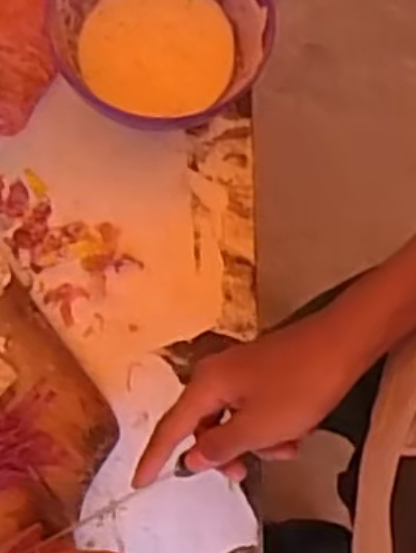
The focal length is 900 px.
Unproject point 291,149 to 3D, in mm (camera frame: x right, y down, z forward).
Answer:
(128, -197, 1403)

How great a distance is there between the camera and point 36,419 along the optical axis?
57.7 centimetres

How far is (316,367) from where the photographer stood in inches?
18.46

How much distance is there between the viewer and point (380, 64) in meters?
1.459

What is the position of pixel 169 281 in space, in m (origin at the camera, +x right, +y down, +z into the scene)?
(-0.027, 0.004, 0.628)

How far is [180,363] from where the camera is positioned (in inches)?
24.15

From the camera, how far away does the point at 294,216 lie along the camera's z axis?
136.1cm

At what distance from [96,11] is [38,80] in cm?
6.4

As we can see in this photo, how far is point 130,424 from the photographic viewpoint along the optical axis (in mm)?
602

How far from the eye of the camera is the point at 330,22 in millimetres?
1469

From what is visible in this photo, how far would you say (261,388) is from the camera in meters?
0.484

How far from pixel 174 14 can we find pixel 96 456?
31.8cm

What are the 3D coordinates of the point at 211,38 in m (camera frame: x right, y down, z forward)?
(0.002, -0.170, 0.646)

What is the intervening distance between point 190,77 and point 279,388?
26.0cm

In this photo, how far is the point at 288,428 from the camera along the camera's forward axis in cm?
47.6
